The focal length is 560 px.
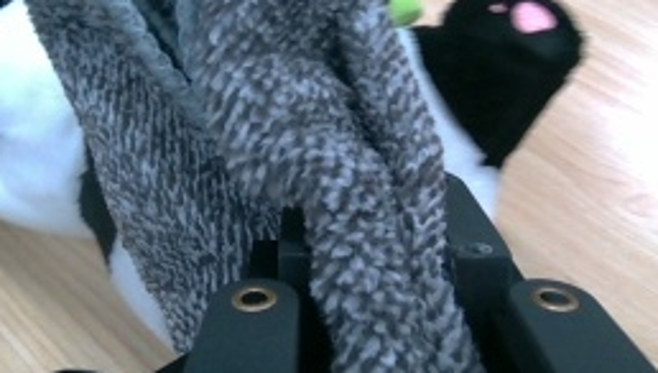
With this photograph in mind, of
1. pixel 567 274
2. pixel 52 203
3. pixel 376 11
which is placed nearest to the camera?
pixel 376 11

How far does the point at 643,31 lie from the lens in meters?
0.32

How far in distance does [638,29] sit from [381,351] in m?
0.33

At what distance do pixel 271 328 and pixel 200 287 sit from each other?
0.137 feet

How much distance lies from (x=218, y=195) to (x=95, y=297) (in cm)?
15.9

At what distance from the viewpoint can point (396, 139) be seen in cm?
8.5

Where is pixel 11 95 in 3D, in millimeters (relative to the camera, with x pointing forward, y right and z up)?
(202, -117, 33)

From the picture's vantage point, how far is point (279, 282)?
7.6 cm

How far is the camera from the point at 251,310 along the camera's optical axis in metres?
0.07

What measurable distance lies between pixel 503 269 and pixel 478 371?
1.4cm

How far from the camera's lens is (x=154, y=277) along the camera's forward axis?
0.11 metres

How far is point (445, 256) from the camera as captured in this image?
0.08m

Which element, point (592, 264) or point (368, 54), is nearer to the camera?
point (368, 54)

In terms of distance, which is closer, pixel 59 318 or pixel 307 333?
pixel 307 333

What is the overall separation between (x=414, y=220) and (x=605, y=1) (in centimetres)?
32.2

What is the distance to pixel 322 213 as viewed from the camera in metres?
0.08

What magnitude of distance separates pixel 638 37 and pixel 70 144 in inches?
12.12

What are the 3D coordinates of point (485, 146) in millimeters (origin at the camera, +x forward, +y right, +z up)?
(171, 48, 12)

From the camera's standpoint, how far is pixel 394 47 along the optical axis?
0.293 ft

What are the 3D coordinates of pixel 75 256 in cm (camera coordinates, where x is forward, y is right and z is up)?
(24.1, -11.1, -3.1)

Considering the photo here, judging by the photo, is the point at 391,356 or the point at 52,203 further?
the point at 52,203

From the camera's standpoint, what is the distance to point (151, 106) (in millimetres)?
99

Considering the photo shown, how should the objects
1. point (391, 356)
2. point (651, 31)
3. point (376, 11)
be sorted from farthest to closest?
point (651, 31)
point (376, 11)
point (391, 356)
